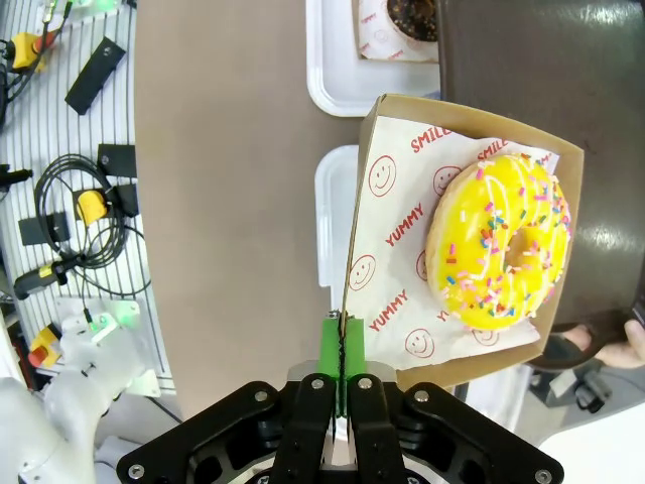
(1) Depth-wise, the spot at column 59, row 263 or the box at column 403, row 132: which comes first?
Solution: box at column 403, row 132
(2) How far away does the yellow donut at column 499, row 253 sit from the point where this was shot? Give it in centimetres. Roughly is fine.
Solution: 14
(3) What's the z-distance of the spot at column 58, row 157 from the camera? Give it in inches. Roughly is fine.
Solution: 22
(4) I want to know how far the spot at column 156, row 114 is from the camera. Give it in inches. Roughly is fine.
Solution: 17
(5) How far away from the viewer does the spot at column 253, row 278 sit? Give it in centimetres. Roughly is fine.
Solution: 50
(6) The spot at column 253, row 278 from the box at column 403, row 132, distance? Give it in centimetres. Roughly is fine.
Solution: 39
